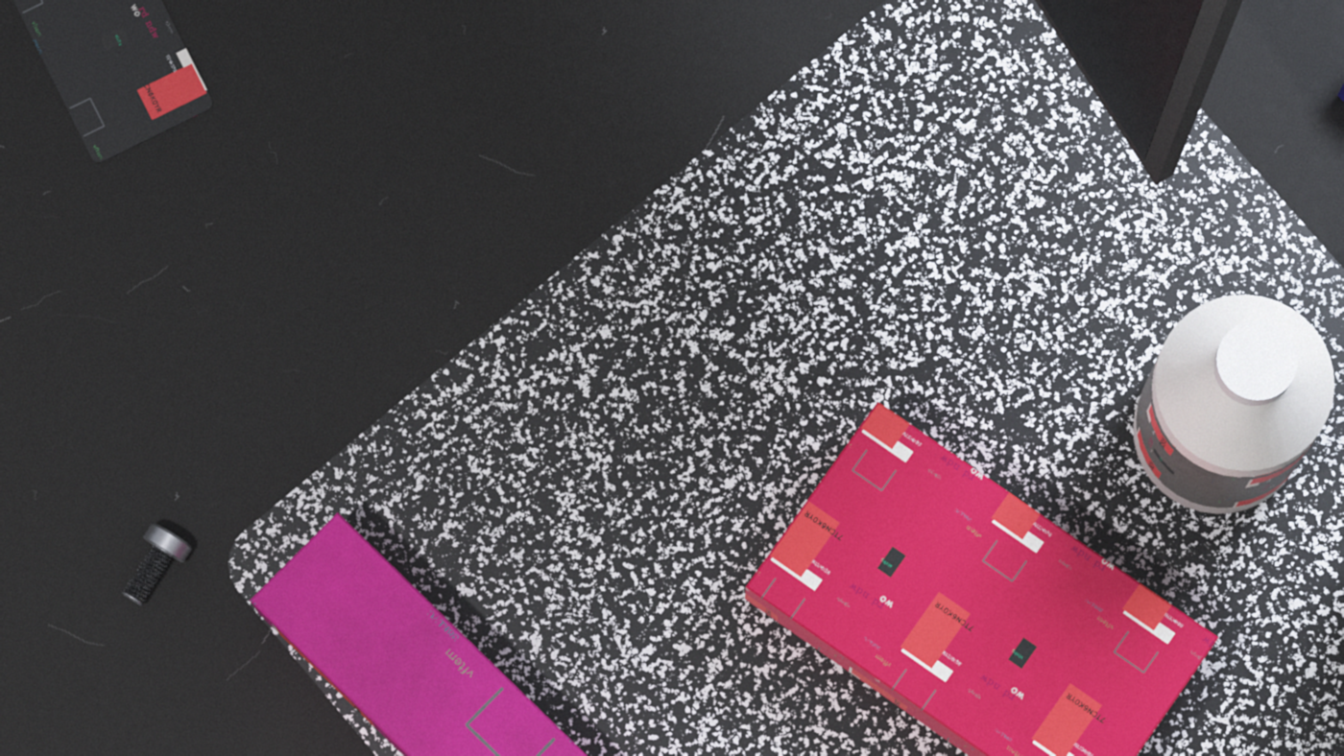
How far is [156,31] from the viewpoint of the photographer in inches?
82.51

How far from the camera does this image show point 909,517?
2021 millimetres

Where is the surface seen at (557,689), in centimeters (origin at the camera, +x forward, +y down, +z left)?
(204.6, 12.4, 4.6)

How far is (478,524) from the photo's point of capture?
2.059m

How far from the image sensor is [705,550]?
80.94 inches

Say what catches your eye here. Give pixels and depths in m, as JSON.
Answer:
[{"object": "bottle", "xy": [1233, 403], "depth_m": 1.928}, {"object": "bolt", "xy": [156, 560], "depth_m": 2.044}]

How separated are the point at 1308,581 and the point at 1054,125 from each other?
21.1cm

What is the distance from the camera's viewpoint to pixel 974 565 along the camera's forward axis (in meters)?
2.017

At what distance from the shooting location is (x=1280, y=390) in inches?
75.19

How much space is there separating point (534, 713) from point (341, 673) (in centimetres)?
7.7

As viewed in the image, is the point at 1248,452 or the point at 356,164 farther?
the point at 356,164

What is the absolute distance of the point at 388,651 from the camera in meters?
2.011

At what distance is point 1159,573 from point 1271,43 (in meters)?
0.223

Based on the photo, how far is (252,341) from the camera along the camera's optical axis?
2073 millimetres

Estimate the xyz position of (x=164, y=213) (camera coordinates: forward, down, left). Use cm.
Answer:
(208.3, -6.7, 20.5)

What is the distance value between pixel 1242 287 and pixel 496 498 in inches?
12.28
